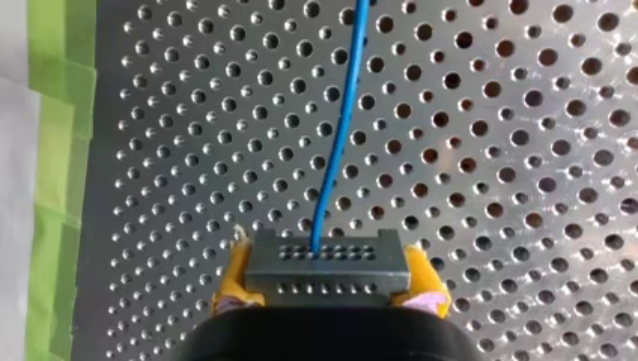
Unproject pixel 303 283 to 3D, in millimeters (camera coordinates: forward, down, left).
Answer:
(112, 22, 4)

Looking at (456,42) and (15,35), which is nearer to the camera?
(456,42)

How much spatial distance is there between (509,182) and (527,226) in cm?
2.6

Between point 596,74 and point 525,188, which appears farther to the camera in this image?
point 525,188

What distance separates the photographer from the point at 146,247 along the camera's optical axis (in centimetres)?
31.4

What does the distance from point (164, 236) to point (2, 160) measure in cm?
14.0

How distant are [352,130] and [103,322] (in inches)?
9.56

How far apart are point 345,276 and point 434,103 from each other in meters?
0.15

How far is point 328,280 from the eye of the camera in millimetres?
112

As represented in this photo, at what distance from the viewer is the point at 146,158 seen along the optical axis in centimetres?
29.4

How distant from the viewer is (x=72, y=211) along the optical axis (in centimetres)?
32.2

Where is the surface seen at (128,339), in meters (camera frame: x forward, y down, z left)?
(0.341, 0.109, 0.144)

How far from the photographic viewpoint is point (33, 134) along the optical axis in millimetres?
313

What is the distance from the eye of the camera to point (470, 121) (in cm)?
23.6

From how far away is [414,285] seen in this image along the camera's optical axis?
0.12m

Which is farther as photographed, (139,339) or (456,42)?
(139,339)

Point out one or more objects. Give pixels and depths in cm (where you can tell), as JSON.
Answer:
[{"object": "grey connector", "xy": [327, 262], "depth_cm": 11.4}, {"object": "blue cable", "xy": [340, 136]}]

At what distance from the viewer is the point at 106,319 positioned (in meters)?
0.34
